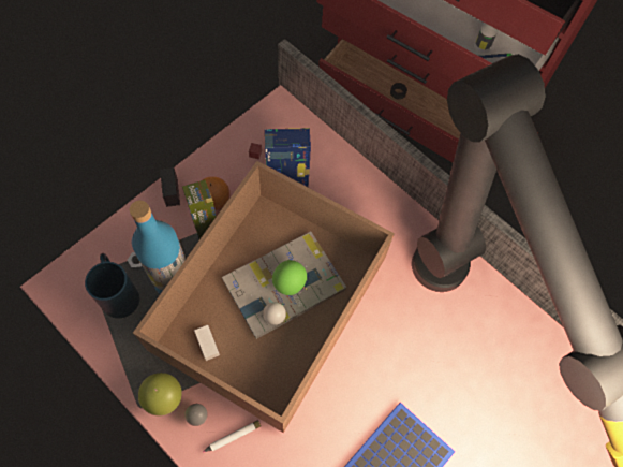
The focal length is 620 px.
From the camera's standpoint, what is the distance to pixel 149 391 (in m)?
1.07

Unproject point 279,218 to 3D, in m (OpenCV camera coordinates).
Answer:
(-0.067, -0.031, 1.291)

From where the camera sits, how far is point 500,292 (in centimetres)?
124.4

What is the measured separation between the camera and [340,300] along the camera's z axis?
122.0 cm

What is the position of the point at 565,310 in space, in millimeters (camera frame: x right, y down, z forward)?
(350, 107, 853)

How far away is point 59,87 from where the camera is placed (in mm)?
2194

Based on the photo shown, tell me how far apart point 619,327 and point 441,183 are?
449mm

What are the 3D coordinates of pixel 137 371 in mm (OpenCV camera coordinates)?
(-324, 258, 1148)

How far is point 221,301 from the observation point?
1209 mm

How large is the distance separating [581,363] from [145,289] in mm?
793

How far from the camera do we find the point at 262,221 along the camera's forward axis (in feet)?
4.22

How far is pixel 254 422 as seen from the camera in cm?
110.7

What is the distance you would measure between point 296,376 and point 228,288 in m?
0.21

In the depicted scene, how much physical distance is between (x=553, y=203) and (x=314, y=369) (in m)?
0.47

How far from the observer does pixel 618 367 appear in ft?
2.73

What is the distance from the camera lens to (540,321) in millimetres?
1221
